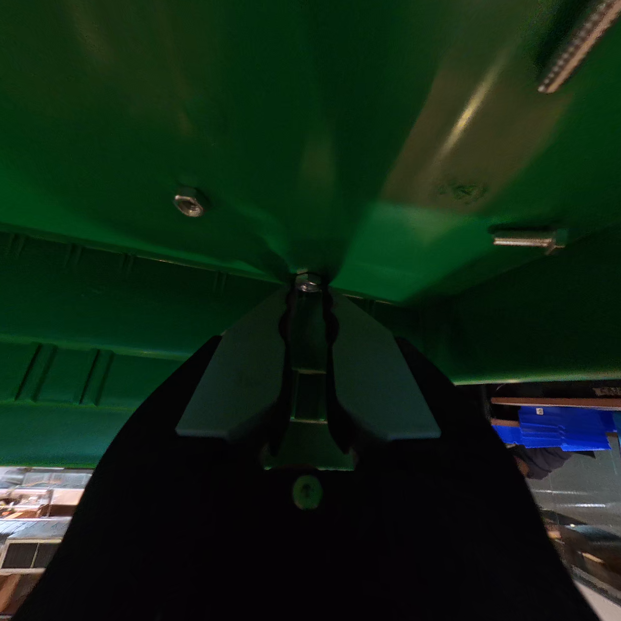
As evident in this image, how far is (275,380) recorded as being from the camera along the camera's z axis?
78 millimetres

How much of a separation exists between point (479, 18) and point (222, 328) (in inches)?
4.88

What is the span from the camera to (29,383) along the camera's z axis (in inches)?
4.28

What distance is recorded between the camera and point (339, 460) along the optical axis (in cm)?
12.8

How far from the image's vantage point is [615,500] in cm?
281.5

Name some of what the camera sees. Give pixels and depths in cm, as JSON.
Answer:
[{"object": "short bolt", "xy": [527, 240], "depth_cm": 8.9}, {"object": "small silver nut", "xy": [307, 285], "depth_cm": 13.1}, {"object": "green bin", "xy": [235, 101], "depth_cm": 6.0}, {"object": "long threaded bolt", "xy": [580, 49], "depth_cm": 4.4}]

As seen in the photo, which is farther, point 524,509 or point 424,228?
point 424,228

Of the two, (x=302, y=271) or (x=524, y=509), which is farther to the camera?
(x=302, y=271)

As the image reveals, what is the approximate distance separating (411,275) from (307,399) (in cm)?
8.0

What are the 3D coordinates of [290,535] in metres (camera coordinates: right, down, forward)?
(-0.003, 0.038, 0.044)

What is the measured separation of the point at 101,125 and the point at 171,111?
2.2cm

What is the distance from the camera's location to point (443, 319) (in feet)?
0.51

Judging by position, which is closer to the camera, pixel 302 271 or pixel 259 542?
pixel 259 542

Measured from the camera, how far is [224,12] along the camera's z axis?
0.152ft

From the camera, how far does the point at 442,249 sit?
106mm

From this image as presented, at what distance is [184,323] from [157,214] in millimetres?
49

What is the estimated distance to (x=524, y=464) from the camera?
74.59 inches

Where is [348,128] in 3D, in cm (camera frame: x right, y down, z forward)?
(0.9, -4.4, 6.4)
